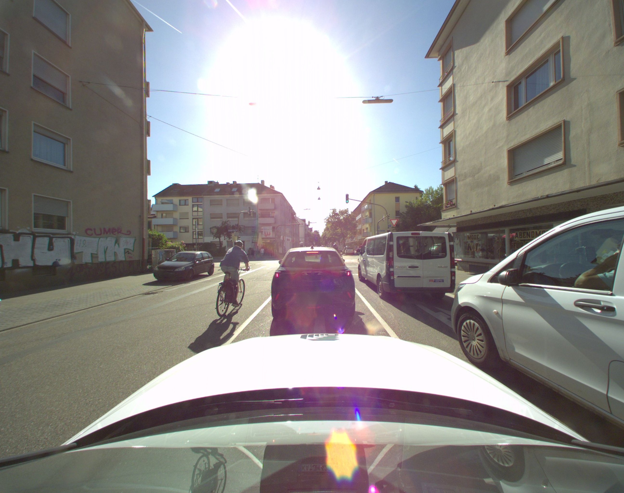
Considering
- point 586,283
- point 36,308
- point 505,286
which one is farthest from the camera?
point 36,308

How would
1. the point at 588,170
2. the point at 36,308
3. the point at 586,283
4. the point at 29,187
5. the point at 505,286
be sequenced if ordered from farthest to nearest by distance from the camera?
1. the point at 29,187
2. the point at 588,170
3. the point at 36,308
4. the point at 505,286
5. the point at 586,283

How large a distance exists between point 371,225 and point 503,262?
1820 inches

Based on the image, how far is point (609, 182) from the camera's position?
567 cm

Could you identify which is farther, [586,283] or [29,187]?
[29,187]

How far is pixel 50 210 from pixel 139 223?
4.57 metres

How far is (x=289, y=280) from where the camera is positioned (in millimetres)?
4644

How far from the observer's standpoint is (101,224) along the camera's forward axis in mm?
11771

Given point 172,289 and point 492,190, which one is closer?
point 172,289

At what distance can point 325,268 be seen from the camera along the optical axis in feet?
15.4

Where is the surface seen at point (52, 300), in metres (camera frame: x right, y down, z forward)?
(-8.12, 1.68, 7.18)

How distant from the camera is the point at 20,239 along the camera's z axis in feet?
27.7

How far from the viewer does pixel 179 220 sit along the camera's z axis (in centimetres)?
4775

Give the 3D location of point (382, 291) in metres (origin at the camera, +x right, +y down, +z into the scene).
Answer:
(1.89, 1.31, 6.72)

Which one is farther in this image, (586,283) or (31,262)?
(31,262)

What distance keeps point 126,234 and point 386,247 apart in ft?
47.2

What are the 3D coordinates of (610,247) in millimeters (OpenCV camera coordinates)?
(2113, 18, 1677)

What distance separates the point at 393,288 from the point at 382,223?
4260cm

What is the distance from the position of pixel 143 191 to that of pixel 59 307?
1006 centimetres

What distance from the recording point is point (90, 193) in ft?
36.8

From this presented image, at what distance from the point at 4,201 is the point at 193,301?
8100mm

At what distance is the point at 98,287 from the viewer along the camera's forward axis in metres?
9.56

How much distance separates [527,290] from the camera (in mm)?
2287
